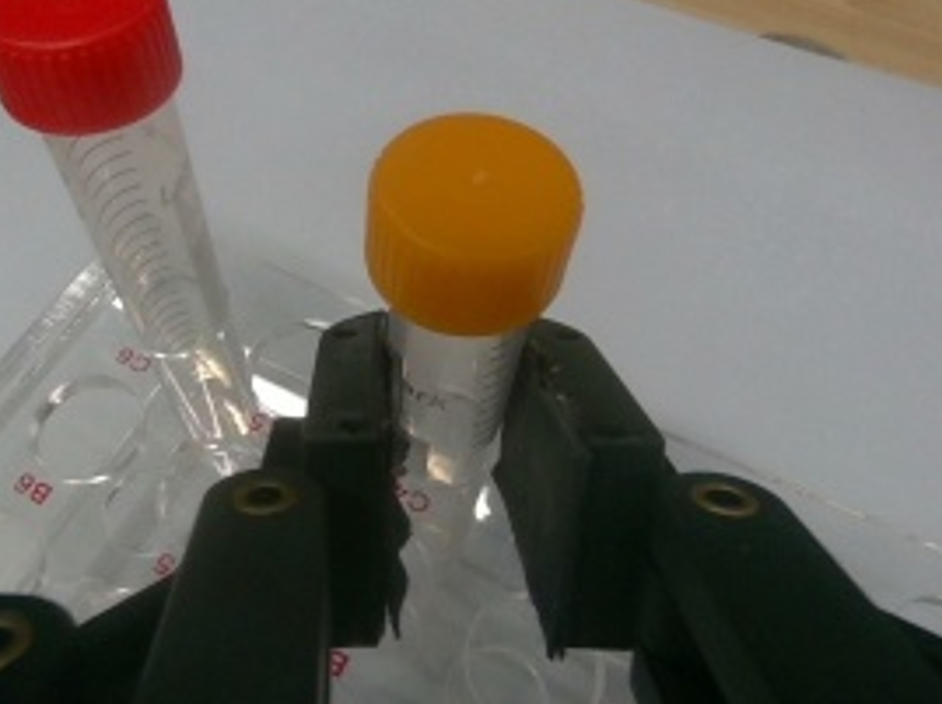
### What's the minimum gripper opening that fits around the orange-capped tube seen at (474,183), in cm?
Approx. 1.4 cm

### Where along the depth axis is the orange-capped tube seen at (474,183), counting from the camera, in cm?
Approx. 6.0 cm

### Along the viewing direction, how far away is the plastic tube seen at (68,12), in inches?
Approx. 3.1 in

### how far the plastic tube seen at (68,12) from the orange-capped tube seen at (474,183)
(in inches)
Approx. 1.9 in

